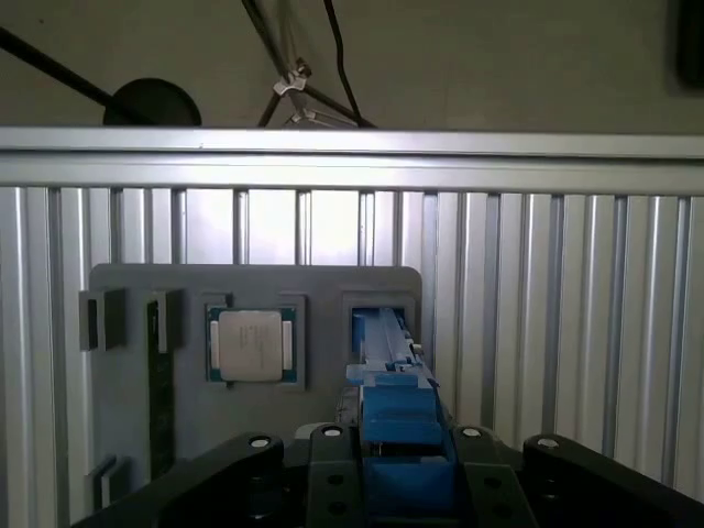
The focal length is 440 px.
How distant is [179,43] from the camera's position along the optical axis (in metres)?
1.04

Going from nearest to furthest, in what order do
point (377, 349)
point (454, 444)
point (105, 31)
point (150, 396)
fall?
point (454, 444) → point (377, 349) → point (150, 396) → point (105, 31)

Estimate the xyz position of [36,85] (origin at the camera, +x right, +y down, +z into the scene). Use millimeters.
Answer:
(-769, -452, 1052)

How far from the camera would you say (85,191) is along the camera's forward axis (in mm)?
273

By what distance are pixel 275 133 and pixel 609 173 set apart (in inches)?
8.50

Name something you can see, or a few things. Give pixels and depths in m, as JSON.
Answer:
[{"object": "small square chip", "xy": [253, 344], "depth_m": 0.257}, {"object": "disk", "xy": [397, 415], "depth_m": 0.122}]

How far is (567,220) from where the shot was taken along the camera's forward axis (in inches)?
10.98

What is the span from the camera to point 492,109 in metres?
1.05

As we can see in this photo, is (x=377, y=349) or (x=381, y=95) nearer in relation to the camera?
(x=377, y=349)

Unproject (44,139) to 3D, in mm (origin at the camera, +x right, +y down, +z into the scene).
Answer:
(-193, -83, 271)

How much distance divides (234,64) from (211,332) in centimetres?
97.0

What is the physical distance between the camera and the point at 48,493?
276mm

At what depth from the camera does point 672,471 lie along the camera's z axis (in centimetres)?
28.2

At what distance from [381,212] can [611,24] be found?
3.748 feet

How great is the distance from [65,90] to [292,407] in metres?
1.15

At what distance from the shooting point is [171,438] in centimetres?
26.6

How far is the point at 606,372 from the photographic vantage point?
281 millimetres

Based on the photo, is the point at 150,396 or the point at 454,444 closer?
the point at 454,444
